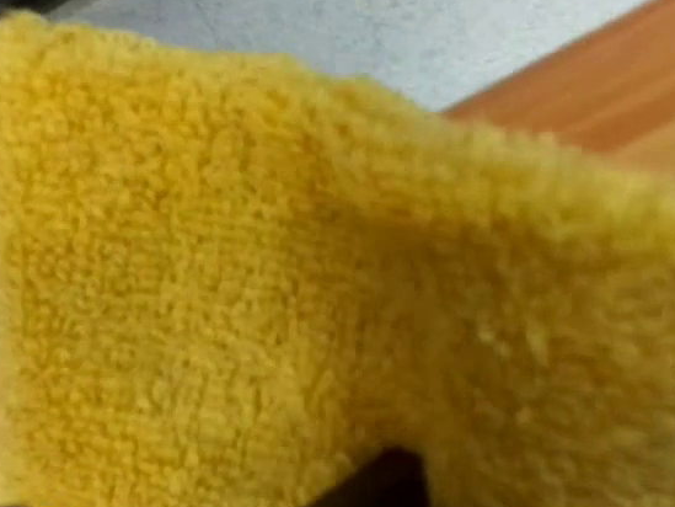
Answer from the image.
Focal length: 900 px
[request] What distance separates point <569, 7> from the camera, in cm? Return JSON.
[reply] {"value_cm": 70.0}
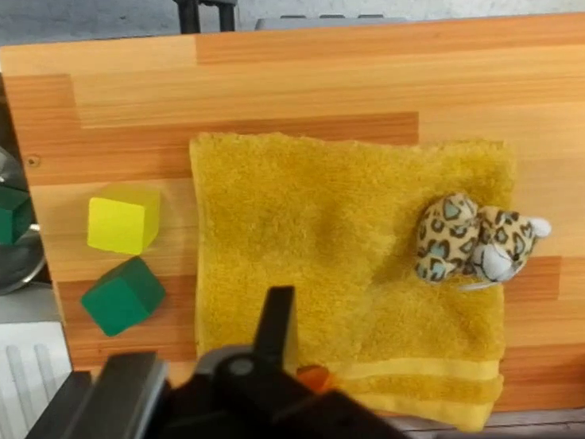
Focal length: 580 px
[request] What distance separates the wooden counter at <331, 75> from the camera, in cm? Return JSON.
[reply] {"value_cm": 31.2}
